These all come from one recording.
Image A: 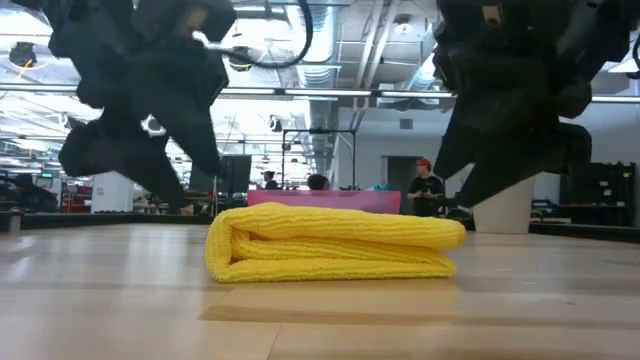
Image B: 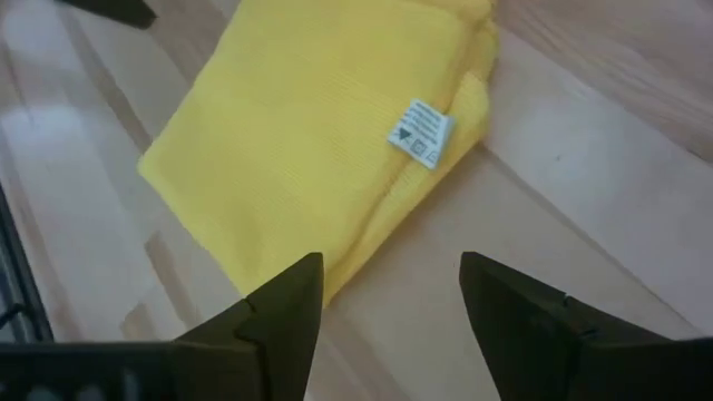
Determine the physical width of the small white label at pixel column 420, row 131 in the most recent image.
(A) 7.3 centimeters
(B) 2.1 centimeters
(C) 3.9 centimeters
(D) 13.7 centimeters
(B) 2.1 centimeters

